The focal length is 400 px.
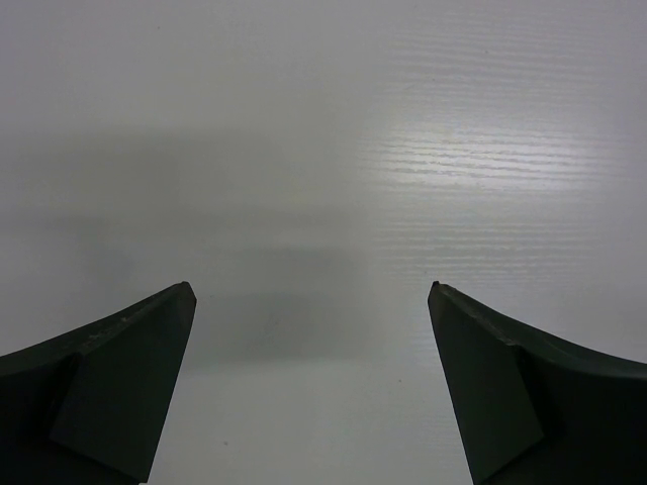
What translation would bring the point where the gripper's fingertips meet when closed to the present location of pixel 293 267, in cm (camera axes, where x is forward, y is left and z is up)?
(7.6, 1.2, 0.5)

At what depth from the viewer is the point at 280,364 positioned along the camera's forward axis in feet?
0.775

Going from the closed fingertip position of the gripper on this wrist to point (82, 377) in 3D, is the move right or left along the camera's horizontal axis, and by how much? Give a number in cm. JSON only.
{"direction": "left", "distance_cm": 4.5}

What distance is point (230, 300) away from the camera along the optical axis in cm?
22.8

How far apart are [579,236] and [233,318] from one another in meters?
0.206

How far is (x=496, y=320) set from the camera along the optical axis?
10.1 centimetres

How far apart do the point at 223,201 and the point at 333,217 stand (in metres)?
0.061

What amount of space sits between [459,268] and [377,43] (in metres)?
0.131

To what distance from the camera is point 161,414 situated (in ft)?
0.396

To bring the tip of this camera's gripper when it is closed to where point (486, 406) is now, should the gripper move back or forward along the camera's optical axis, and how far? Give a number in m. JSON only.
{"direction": "back", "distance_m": 0.054}

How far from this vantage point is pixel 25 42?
0.201 meters

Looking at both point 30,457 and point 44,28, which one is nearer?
point 30,457

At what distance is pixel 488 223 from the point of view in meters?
0.224

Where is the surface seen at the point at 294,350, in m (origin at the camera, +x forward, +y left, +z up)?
(0.235, 0.019, -0.064)

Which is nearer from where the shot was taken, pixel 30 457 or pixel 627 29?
pixel 30 457

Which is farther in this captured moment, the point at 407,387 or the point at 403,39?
the point at 407,387

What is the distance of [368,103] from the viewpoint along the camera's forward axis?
0.211 m

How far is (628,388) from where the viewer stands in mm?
50

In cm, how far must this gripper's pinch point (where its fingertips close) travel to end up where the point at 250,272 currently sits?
8.5

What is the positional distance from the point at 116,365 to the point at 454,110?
0.642ft

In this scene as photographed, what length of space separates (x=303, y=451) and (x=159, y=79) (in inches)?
9.14

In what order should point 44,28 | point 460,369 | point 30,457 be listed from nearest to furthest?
point 30,457
point 460,369
point 44,28

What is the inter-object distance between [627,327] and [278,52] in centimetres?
25.8

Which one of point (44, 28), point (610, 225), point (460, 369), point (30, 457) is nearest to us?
point (30, 457)

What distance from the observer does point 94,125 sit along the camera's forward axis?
8.22 inches

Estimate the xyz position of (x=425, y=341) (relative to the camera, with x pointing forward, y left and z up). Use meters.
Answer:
(0.236, -0.058, -0.058)

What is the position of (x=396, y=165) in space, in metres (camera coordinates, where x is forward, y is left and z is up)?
(0.217, -0.038, 0.043)
